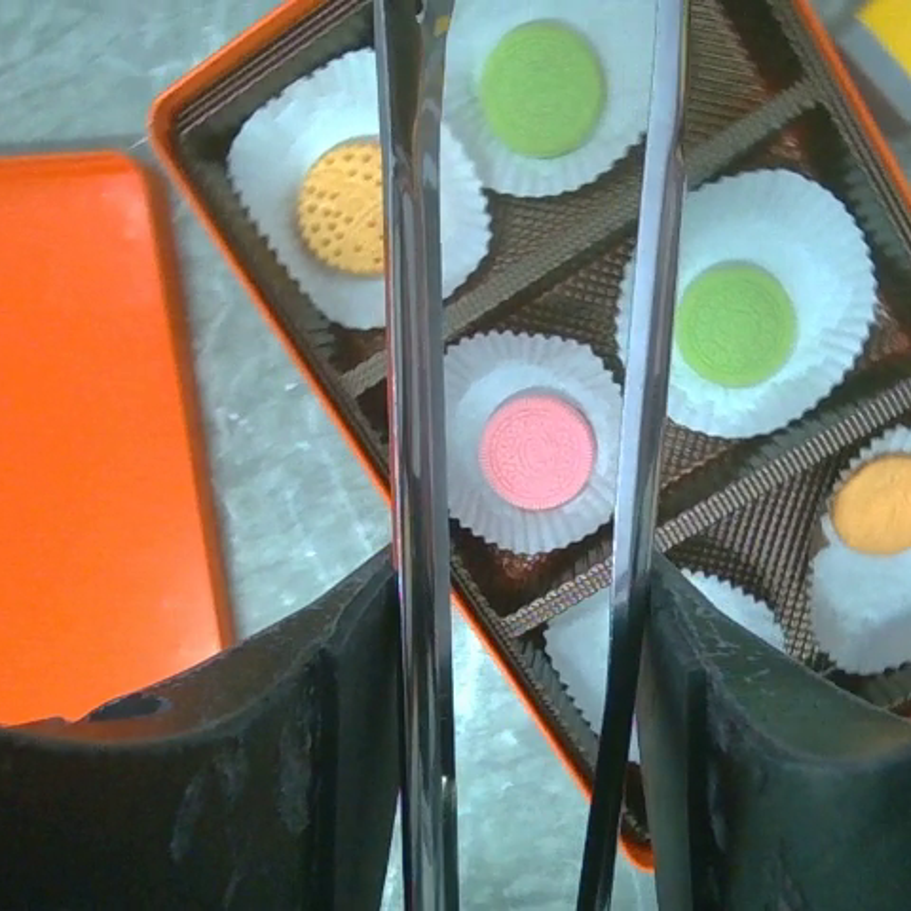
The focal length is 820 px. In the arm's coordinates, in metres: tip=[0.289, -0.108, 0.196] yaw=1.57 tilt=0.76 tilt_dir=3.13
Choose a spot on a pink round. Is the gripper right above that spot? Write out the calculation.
Pink round: at (536, 446)
Going straight down, the gripper lands at: (544, 449)
Error right in the picture ≈ -0.003 m
Error up in the picture ≈ 0.001 m
Picture right, in the arm's axes = (cos(yaw), sin(yaw)) = (cos(1.57), sin(1.57)) = (0.001, 1.000)
Picture up, in the arm's axes = (-sin(yaw), cos(yaw)) = (-1.000, 0.001)
Move = error right × picture right + error up × picture up = -0.003 × (0.001, 1.000) + 0.001 × (-1.000, 0.001) = (-0.001, -0.003) m
New position = tip + move = (0.289, -0.108) + (-0.001, -0.003) = (0.288, -0.111) m
Length of the move = √((-0.001)² + (-0.003)²) = 0.003 m
Lined up (within 0.02 m)? 0.003 < 0.02, so yes
